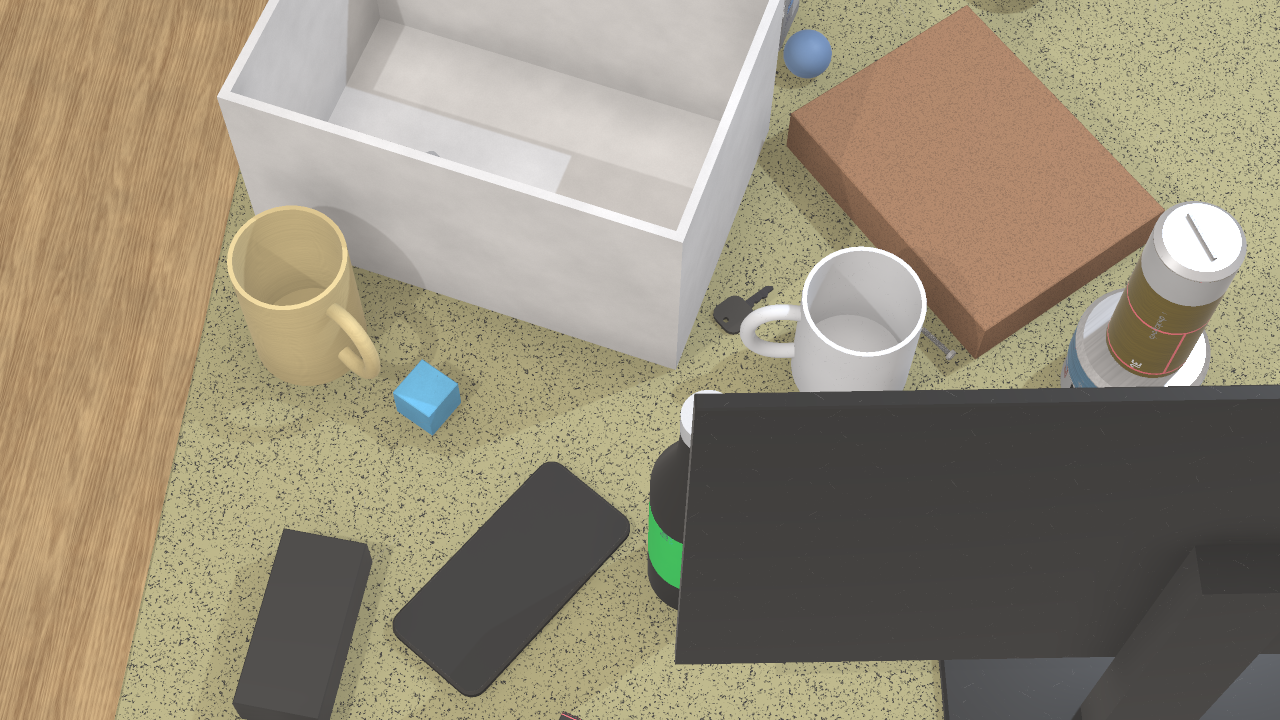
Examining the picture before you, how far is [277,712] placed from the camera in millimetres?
1184

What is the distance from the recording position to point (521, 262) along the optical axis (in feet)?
4.147

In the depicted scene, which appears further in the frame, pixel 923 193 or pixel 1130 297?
pixel 923 193

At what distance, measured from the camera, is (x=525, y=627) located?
1234 mm

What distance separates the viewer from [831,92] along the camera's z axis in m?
1.370

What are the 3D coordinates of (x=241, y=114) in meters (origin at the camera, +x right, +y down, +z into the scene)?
(-0.244, -0.150, 1.221)

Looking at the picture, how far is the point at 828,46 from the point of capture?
140.6 centimetres

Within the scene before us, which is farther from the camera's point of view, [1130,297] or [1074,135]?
[1074,135]

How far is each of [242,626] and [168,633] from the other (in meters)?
0.046

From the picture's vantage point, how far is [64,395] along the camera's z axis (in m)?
2.098

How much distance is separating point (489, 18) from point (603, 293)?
25.1 centimetres

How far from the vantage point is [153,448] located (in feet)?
6.797

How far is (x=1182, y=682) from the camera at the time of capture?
1.089 meters

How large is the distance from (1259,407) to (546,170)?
26.02 inches

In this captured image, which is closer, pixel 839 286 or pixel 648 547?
pixel 648 547

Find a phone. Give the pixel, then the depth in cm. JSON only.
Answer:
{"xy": [511, 578], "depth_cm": 124.8}

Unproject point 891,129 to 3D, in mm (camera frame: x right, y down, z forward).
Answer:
(171, -157, 1357)
